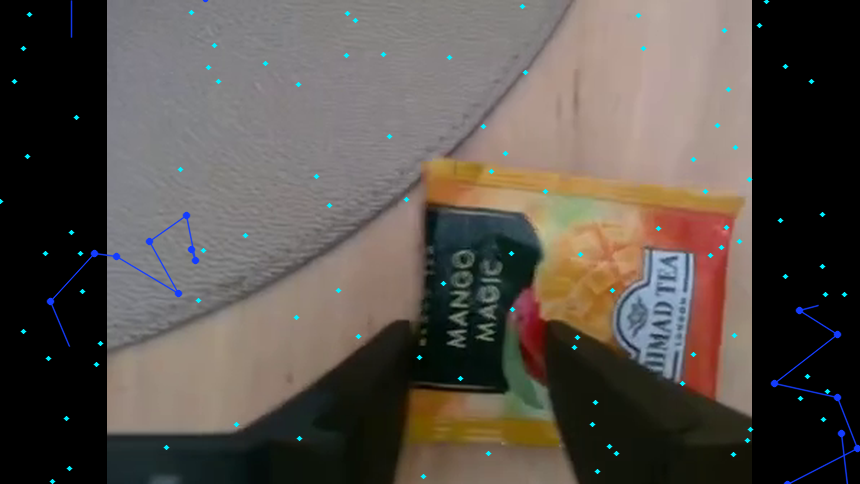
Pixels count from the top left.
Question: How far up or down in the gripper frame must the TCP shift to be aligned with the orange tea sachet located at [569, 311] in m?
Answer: 0.014 metres up.

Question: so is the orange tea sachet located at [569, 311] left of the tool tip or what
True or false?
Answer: False.

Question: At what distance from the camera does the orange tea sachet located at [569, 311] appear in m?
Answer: 0.094 metres.

